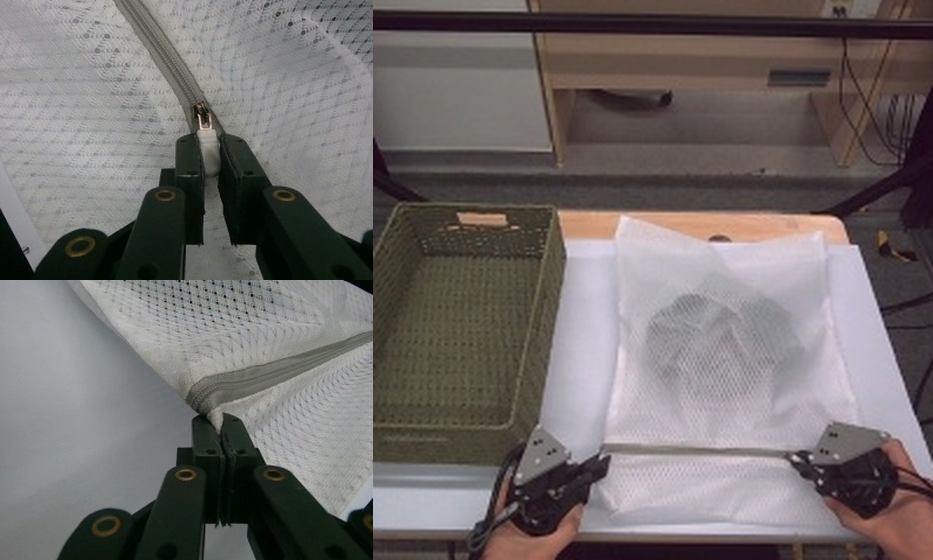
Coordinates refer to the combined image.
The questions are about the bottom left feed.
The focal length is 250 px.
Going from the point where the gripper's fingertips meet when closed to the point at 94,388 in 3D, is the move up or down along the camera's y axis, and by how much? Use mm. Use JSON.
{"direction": "up", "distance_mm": 28}

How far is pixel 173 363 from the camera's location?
0.129 meters

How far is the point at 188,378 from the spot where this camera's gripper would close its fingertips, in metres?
0.030

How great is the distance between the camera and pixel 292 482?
0.221ft

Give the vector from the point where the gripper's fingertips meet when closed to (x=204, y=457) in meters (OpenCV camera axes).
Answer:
(-0.005, 0.004, -0.034)

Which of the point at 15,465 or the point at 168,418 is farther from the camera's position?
the point at 168,418

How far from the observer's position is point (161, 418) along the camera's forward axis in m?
0.163

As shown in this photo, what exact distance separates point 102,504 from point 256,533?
0.081 meters

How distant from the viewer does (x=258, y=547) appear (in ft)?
0.225

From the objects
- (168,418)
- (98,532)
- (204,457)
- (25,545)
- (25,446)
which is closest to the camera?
(98,532)

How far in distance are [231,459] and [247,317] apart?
0.133m

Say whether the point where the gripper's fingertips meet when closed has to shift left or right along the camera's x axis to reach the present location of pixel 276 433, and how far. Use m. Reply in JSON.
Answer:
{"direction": "right", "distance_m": 0.049}

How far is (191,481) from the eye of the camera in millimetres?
69

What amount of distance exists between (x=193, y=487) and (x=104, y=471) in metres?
0.083

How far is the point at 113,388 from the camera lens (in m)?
0.169

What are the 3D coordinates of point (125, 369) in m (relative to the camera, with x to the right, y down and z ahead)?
(-0.044, -0.036, 0.182)

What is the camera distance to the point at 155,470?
14.2 cm

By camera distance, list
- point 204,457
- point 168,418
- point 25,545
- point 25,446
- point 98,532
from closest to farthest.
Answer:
point 98,532, point 204,457, point 25,545, point 25,446, point 168,418

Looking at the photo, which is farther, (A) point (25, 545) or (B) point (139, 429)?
(B) point (139, 429)

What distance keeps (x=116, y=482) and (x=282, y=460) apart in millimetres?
101

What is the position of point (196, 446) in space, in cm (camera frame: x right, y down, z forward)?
(0.3, 0.9, 8.5)

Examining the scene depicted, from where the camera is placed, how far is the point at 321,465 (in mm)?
164

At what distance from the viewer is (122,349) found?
0.193 metres

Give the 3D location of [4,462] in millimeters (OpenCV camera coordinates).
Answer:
(-91, 21, 126)

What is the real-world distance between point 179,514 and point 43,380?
5.66 inches

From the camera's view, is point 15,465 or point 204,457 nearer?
point 204,457

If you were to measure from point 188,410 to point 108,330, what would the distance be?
9.5cm
